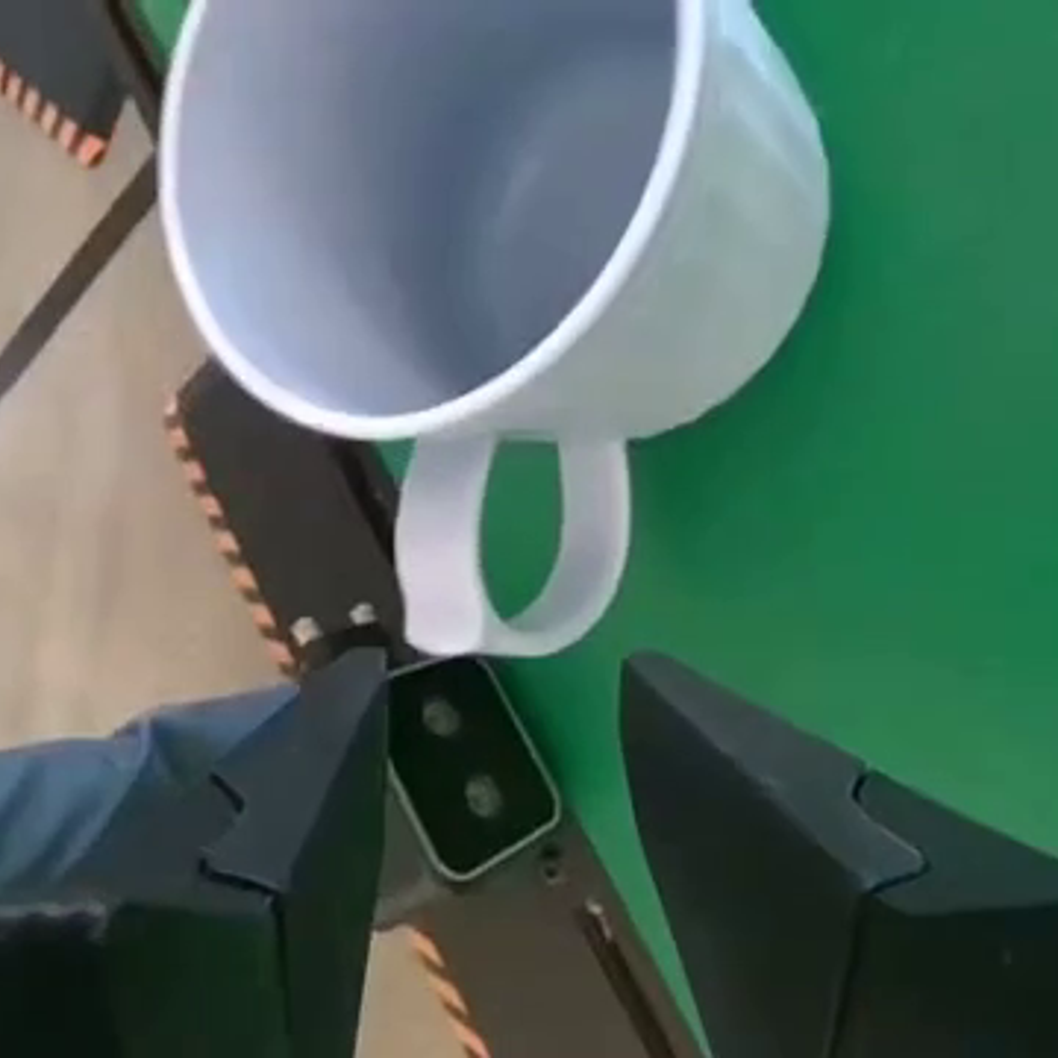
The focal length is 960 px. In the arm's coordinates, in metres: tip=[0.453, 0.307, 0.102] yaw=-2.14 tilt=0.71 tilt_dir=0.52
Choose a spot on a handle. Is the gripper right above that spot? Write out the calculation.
Handle: at (456, 627)
Spot straight below the gripper: (803, 606)
Offset right in the image: about -0.029 m
Offset up in the image: about 0.002 m
Image right, in the arm's axes = (cos(yaw), sin(yaw)) = (cos(-2.14), sin(-2.14)) = (-0.539, -0.842)
Image up, in the arm's axes = (-sin(yaw), cos(yaw)) = (0.842, -0.539)
Move = offset right * image right + offset up * image up = -0.029 * (-0.539, -0.842) + 0.002 * (0.842, -0.539) = (0.017, 0.023) m
Target = tip + move = (0.453, 0.307) + (0.017, 0.023) = (0.470, 0.330) m
Distance to move = sqrt(0.017^2 + 0.023^2) = 0.029 m
Lined up (within 0.02 m)? 0.029 >= 0.02, so no
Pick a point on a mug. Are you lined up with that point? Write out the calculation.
Mug: at (495, 186)
Spot straight below the gripper: (803, 606)
Offset right in the image: about -0.056 m
Offset up in the image: about 0.086 m
Image right, in the arm's axes = (cos(yaw), sin(yaw)) = (cos(-2.14), sin(-2.14)) = (-0.539, -0.842)
Image up, in the arm's axes = (-sin(yaw), cos(yaw)) = (0.842, -0.539)
Move = offset right * image right + offset up * image up = -0.056 * (-0.539, -0.842) + 0.086 * (0.842, -0.539) = (0.103, 0.001) m
Target = tip + move = (0.453, 0.307) + (0.103, 0.001) = (0.556, 0.308) m
Distance to move = sqrt(0.103^2 + 0.001^2) = 0.103 m
Lined up (within 0.02 m)? 0.103 >= 0.02, so no
